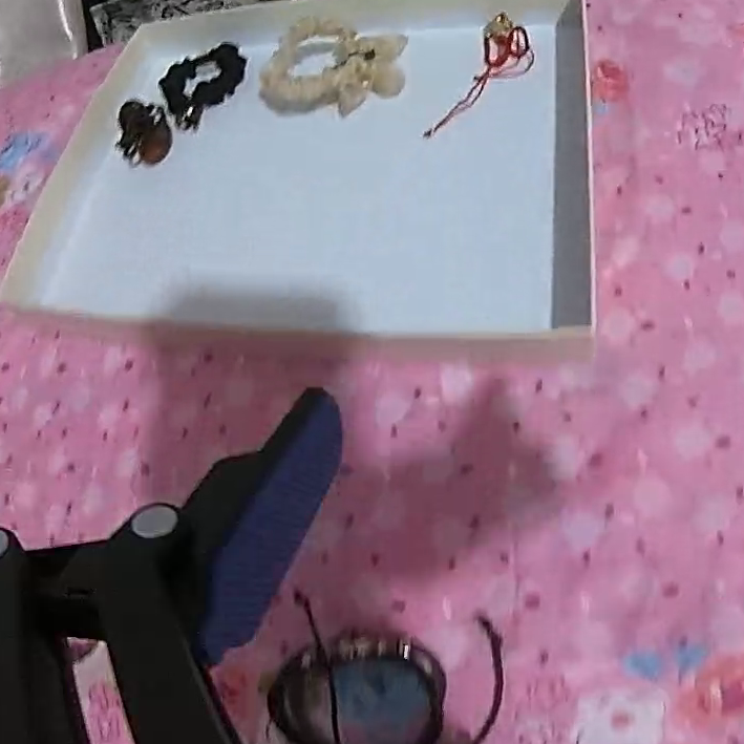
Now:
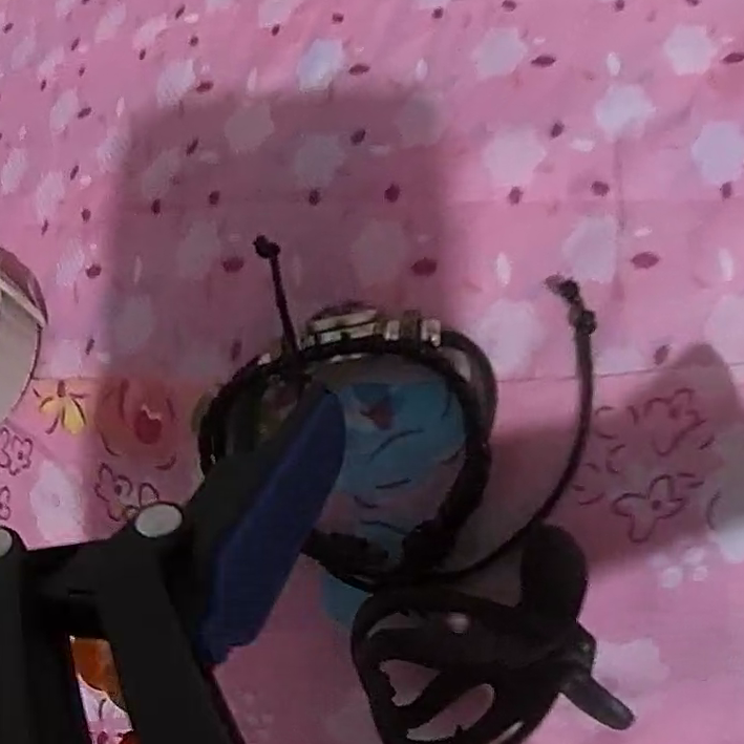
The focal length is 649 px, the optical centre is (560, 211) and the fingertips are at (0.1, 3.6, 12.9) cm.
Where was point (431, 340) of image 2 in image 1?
[406, 650]
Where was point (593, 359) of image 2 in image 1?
[502, 660]
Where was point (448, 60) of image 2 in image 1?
[403, 469]
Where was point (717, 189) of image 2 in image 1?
[580, 556]
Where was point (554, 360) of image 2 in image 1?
[479, 661]
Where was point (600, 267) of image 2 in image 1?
[505, 606]
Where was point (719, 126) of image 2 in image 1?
[582, 514]
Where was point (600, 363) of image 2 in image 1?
[506, 662]
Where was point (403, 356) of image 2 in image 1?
[390, 659]
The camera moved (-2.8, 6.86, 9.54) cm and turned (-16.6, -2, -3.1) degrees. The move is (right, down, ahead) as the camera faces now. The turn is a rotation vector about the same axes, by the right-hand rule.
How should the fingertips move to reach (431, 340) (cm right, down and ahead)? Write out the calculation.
Match in image 1: (406, 650)
Lens distortion: too large to triangulate
Depth by eye ~ 13.6 cm
Right of the camera = (x - centre x) * depth / focal length = (431 - 560) * 13.6 / 649 = -2.7 cm
Down from the camera = (y - centre y) * depth / focal length = (340 - 211) * 13.6 / 649 = 2.7 cm
Offset = (right, down, depth) - fingertips = (-2.7, 2.7, 13.6) - (0.1, 3.6, 12.9) = (-2.8, -0.9, 0.7) cm
Between the fingers? maybe
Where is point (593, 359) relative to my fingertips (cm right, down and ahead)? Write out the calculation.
Match in image 1: (502, 660)
Lens distortion: too large to triangulate
Depth by eye ~ 14.3 cm
Right of the camera = (x - centre x) * depth / focal length = (593 - 560) * 14.3 / 649 = 0.7 cm
Down from the camera = (y - centre y) * depth / focal length = (359 - 211) * 14.3 / 649 = 3.3 cm
Offset = (right, down, depth) - fingertips = (0.7, 3.3, 14.3) - (0.1, 3.6, 12.9) = (0.6, -0.3, 1.4) cm
Between the fingers? maybe
